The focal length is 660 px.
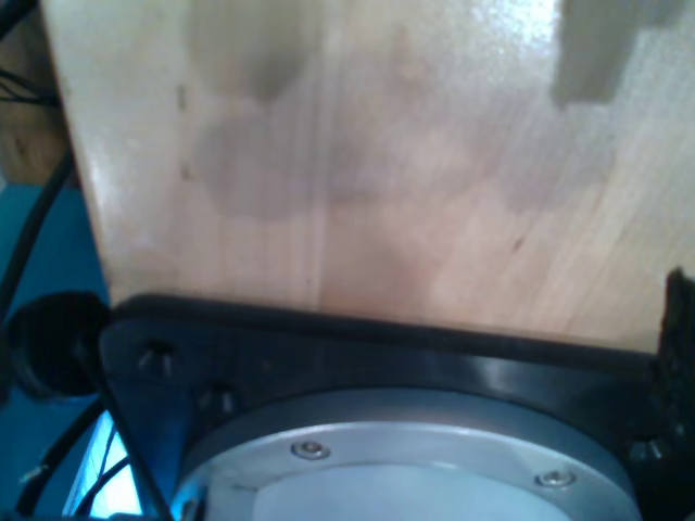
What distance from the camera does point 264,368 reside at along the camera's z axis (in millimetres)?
139

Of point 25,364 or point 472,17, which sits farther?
point 25,364

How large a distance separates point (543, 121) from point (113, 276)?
0.281 ft

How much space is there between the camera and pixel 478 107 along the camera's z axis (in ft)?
0.33

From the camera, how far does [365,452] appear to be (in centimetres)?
14.1

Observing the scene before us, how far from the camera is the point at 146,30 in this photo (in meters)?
0.10

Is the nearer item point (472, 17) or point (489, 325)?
point (472, 17)

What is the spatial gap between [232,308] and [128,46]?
2.21 inches

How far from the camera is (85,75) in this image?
0.330ft

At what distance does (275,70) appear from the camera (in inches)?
3.84

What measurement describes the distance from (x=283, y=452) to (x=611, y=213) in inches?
3.25

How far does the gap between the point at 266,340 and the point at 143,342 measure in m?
0.03

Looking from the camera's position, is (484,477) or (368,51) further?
(484,477)

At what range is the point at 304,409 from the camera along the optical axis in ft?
0.46

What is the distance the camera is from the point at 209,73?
0.10 meters

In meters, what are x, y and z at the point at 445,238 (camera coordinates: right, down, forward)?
(0.018, -0.005, 0.118)

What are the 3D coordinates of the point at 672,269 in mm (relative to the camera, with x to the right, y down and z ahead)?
(59, 1, 119)

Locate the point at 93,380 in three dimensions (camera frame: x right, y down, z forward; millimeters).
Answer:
(-54, 25, 145)

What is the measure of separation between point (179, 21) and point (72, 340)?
0.08 metres

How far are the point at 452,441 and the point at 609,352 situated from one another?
0.04m

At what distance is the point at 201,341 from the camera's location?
0.14m
